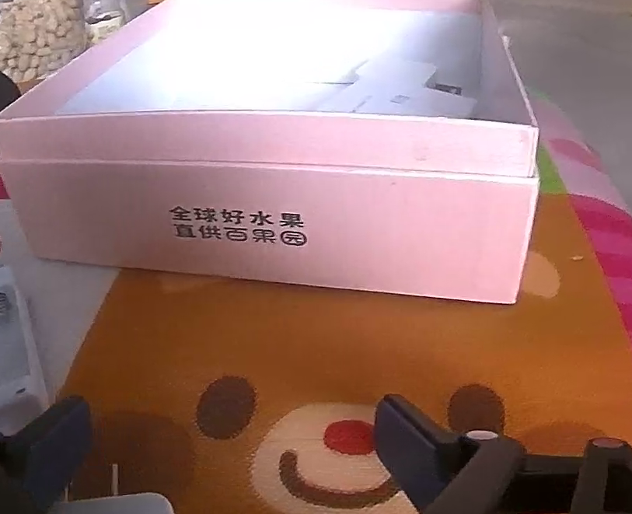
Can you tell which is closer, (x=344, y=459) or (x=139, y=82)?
(x=344, y=459)

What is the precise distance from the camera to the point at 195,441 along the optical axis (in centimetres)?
16.3

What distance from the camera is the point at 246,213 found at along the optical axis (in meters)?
0.197

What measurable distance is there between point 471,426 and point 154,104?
24.3cm

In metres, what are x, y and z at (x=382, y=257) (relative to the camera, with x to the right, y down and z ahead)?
(0.023, 0.000, 0.198)

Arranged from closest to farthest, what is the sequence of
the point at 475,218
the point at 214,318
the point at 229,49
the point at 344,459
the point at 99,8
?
the point at 344,459, the point at 475,218, the point at 214,318, the point at 229,49, the point at 99,8

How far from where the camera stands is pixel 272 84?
36.0 cm

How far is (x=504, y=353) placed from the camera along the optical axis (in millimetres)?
184

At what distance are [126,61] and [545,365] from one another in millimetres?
247

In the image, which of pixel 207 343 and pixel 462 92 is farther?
pixel 462 92

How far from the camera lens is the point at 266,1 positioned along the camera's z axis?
33.3 centimetres

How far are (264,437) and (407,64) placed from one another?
0.245m

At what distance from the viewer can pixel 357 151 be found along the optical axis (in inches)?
7.01

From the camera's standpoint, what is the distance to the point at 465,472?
0.281ft

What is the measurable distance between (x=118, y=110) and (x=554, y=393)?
0.238m

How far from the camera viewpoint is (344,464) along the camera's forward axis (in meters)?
0.155

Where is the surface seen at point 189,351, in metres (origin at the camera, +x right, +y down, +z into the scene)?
(-0.042, 0.032, 0.192)

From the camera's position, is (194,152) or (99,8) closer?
(194,152)

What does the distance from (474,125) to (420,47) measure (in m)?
0.191

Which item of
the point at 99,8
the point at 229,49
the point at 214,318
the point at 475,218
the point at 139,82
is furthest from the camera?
the point at 99,8

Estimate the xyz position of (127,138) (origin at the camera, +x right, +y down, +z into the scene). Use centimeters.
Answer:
(-6.3, -4.1, 18.9)

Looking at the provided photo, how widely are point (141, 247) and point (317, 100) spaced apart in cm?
16.5

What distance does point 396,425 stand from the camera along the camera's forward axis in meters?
0.118
